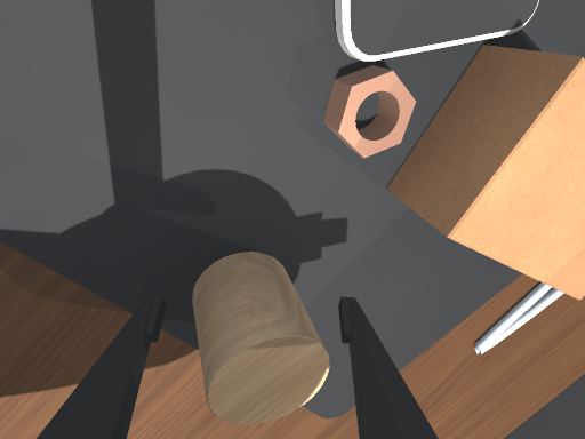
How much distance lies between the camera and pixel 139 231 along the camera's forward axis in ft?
0.43

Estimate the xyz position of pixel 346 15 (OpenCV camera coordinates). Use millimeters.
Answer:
(16, -61, 112)

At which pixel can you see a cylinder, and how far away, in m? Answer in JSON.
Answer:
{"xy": [255, 341], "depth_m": 0.110}

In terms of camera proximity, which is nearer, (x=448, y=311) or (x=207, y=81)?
(x=207, y=81)

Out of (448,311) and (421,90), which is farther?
(448,311)

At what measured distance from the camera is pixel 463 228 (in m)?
0.12

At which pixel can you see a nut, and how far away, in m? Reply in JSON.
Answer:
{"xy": [385, 118], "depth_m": 0.134}

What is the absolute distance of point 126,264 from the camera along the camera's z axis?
13.6 centimetres

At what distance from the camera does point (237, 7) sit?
0.11 m

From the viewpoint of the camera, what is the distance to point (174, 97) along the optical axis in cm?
11.4

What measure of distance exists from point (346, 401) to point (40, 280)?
0.18 metres

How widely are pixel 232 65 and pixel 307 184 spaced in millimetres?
51

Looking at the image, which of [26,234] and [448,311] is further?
[448,311]

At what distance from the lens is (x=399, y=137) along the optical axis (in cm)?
13.1

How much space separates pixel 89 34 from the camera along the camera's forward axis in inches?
3.94

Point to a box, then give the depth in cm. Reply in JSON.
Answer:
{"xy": [509, 165], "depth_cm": 11.7}

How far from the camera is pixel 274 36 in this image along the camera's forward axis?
0.377 feet

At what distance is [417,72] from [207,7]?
0.08 metres

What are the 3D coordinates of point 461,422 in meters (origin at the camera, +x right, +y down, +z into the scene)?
(0.135, 0.163, 0.298)

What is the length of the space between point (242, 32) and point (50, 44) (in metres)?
0.05
